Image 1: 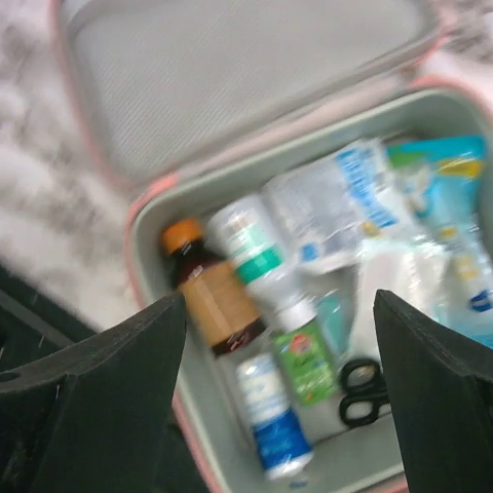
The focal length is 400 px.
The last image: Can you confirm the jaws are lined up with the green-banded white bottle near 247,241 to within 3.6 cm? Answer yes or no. No
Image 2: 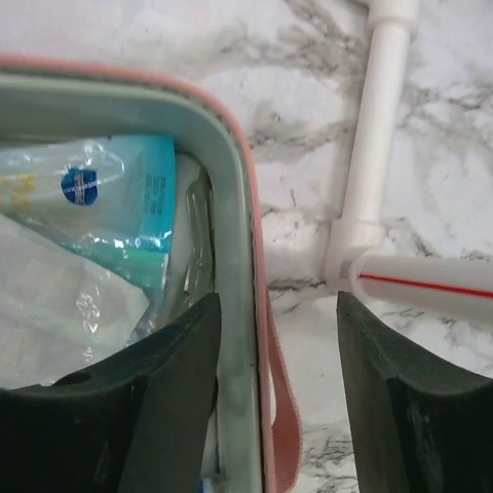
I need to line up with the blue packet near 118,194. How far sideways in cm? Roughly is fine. left 8
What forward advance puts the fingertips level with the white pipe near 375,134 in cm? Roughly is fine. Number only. 13
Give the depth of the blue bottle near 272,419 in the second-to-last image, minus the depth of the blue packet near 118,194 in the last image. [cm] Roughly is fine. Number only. 8
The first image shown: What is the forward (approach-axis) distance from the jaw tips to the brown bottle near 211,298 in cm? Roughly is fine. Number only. 7
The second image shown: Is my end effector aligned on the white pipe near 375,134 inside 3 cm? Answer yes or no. No
